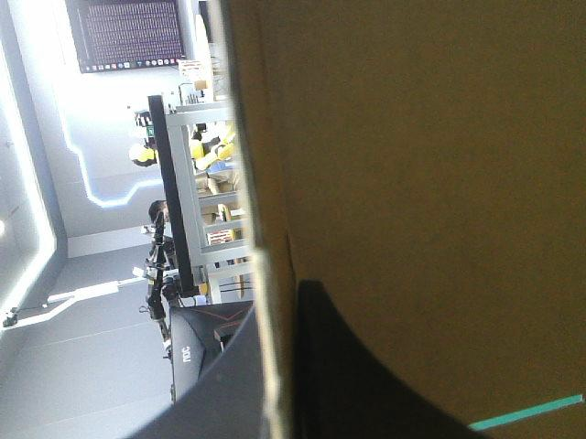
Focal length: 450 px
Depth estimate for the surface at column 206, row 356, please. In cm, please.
150.2 cm

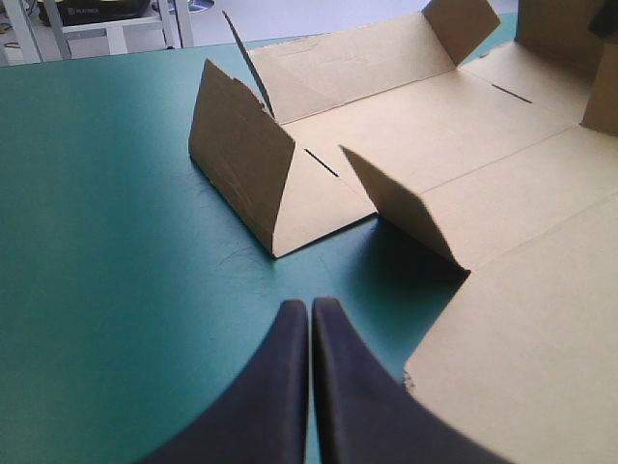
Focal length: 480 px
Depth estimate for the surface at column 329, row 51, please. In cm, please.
58.3 cm

